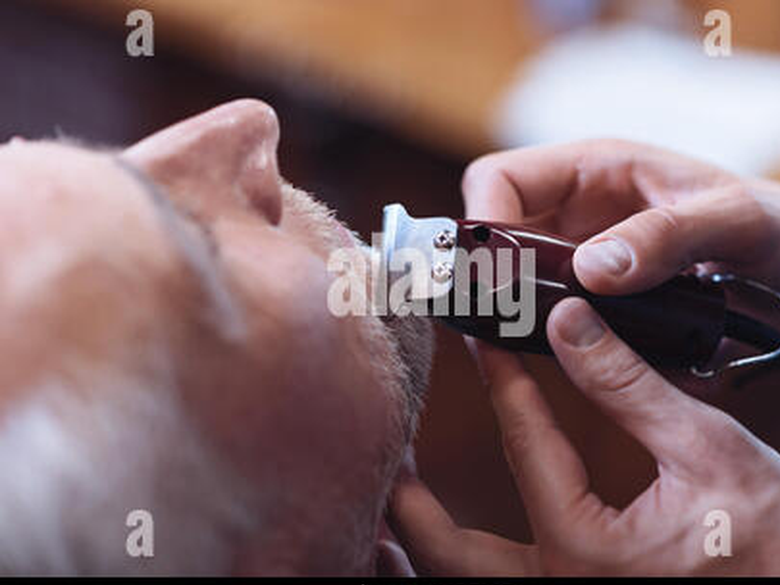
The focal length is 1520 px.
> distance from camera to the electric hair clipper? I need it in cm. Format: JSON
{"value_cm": 54.4}
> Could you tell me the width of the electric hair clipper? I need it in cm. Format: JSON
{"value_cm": 4.3}
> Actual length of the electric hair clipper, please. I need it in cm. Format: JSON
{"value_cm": 12.5}
